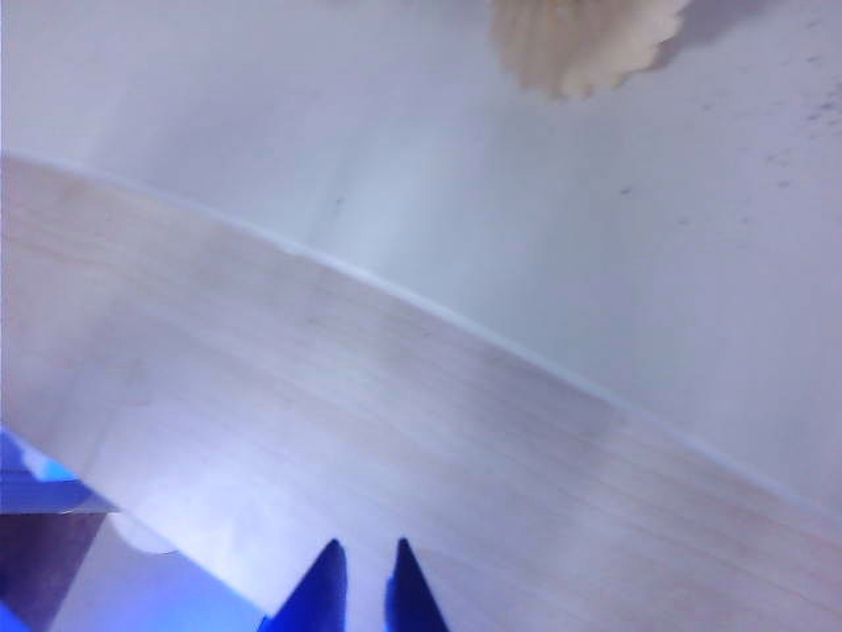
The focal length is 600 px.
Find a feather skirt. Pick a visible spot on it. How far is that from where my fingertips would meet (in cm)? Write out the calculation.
Where the fingertips would meet: pixel (372, 547), depth ~ 9.6 cm
Feather skirt: pixel (586, 45), depth ~ 21.7 cm
Ahead = object depth - fingertip depth = 21.7 - 9.6 = 12.1 cm
Right of the fingertips ~ 6.6 cm
Down from the fingertips ~ -13.4 cm
Distance = sqrt(ahead**2 + right**2 + down**2) = sqrt(12.1**2 + 6.6**2 + (-13.4)**2) = 19.2 cm
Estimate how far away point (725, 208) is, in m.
0.186
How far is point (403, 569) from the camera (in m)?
0.086
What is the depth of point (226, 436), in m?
0.301
